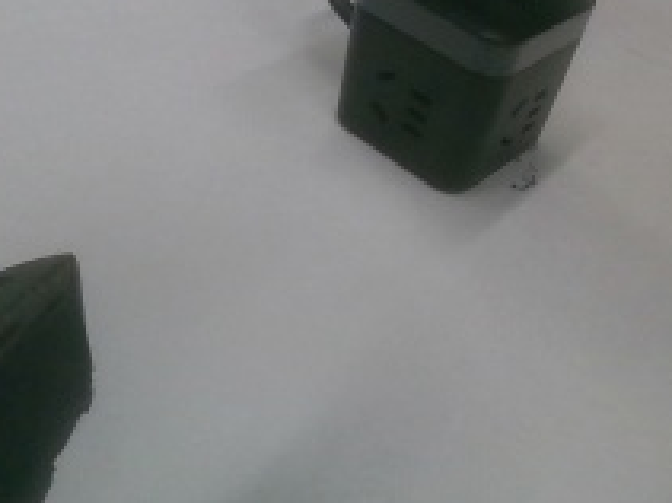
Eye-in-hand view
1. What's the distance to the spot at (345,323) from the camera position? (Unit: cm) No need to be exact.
19
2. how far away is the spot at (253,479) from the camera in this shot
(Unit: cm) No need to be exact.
15
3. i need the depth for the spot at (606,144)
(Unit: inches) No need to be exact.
10
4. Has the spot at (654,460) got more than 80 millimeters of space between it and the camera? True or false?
true
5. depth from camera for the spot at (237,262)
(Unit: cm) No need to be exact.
19
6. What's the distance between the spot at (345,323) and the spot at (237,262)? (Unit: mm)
35
